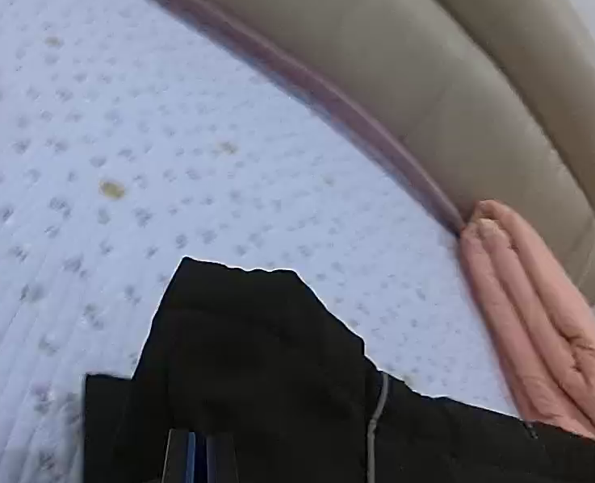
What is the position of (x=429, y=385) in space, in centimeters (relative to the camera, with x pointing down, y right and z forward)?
(15.9, 15.6, 54.0)

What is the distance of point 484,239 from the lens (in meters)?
0.99

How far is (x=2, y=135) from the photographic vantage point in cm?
30.3

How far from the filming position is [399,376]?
0.50 meters

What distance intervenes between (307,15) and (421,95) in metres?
0.27

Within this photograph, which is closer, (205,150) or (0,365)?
(0,365)

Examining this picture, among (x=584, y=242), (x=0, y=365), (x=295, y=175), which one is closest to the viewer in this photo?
(x=0, y=365)

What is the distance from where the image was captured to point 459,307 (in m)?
0.83

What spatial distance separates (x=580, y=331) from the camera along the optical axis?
29.75 inches

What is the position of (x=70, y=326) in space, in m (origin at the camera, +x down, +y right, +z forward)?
(0.045, -0.123, 0.248)

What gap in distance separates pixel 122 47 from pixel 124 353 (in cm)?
42.5

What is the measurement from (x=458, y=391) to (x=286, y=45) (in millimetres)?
626

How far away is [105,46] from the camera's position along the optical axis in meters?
0.51

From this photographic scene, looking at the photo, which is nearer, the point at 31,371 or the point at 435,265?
the point at 31,371

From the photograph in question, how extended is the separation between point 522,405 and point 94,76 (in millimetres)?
797

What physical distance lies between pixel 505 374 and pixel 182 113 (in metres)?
0.68

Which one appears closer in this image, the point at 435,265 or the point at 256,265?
the point at 256,265

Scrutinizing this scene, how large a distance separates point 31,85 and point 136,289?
214 mm

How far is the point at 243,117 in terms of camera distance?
0.65 m

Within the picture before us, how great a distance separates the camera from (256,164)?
1.894 ft

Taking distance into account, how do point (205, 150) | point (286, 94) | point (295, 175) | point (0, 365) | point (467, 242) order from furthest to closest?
point (467, 242) → point (286, 94) → point (295, 175) → point (205, 150) → point (0, 365)

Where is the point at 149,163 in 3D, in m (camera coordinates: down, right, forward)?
(-0.070, -0.125, 0.416)

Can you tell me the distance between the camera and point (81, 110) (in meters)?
0.40
